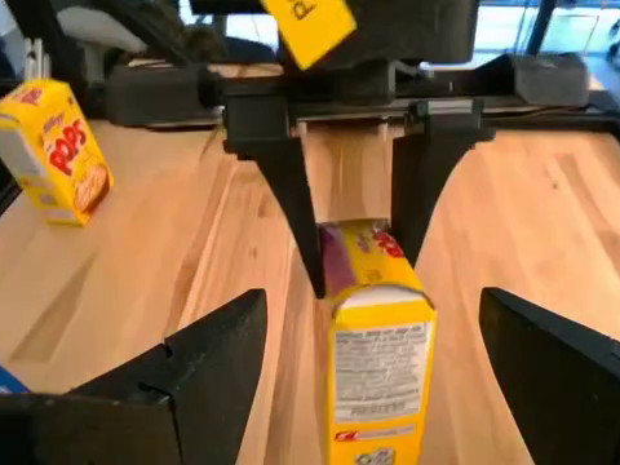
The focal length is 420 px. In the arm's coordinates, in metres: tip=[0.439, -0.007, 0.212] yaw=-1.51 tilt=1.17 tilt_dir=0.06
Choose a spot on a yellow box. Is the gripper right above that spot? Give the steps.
Yellow box: at (34, 127)
Going straight down, the gripper lands at: (360, 436)
Offset right in the picture ~ -0.275 m
Offset up in the picture ~ 0.256 m
Picture right, in the arm's axes = (cos(yaw), sin(yaw)) = (cos(-1.51), sin(-1.51)) = (0.061, -0.998)
Picture up, in the arm's axes = (-sin(yaw), cos(yaw)) = (0.998, 0.061)
Move = offset right * picture right + offset up * picture up = -0.275 * (0.061, -0.998) + 0.256 * (0.998, 0.061) = (0.239, 0.290) m
Target = tip + move = (0.439, -0.007) + (0.239, 0.290) = (0.678, 0.283) m
Length of the move = sqrt(0.239**2 + 0.290**2) = 0.376 m
Lined up (within 0.02 m)? 0.376 >= 0.02, so no
